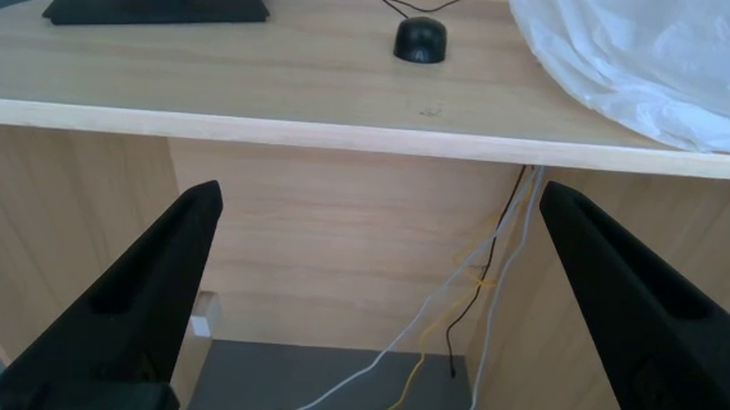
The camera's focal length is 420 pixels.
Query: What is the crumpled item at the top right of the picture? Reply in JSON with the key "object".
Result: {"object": "white plastic bag or sheet"}
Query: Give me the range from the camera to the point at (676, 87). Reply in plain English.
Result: 0.271 m, roughly.
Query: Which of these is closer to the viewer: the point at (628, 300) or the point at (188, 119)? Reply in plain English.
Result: The point at (628, 300), by the look of it.
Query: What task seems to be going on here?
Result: Unclear; the gripper is open, facing a desk
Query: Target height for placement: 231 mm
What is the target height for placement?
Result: 231 mm
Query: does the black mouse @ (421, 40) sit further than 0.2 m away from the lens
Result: yes
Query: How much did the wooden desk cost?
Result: Can't tell from the photo
